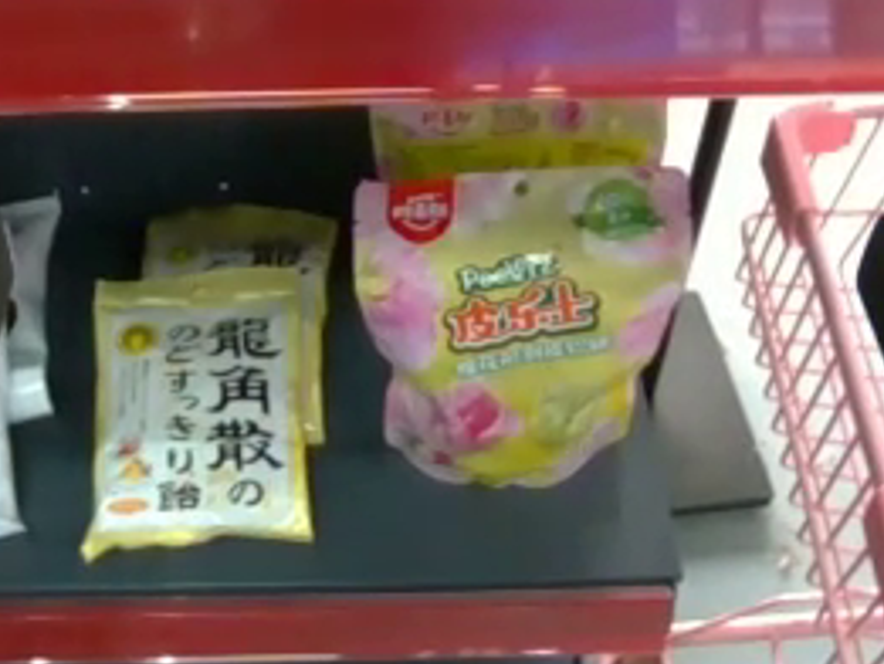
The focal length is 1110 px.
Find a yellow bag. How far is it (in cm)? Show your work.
Pixel: (204, 408)
Opposite edges: (199, 545), (211, 270)
Apparent size = sqrt((211 - 199)^2 + (545 - 270)^2) = 275 px
Physical size ≈ 17.9 cm
Depth = focal length * physical size / apparent size = 1110 * 17.9 / 275 = 72.3 cm
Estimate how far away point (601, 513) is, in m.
0.69
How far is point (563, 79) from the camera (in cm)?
31.5
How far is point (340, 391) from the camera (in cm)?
74.1
